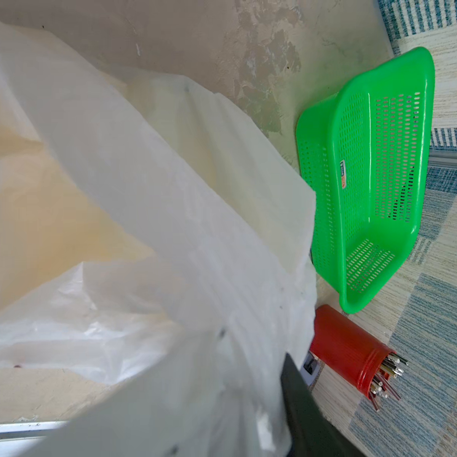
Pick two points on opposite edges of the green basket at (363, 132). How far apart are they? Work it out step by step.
Real span ≈ 35.4 cm
Edges: (347, 312), (368, 71)
Apparent span = sqrt((368 - 347)^2 + (312 - 71)^2) = 242 px
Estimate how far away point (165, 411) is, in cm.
6.9
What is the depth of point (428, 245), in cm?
66.6
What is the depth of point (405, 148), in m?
0.486
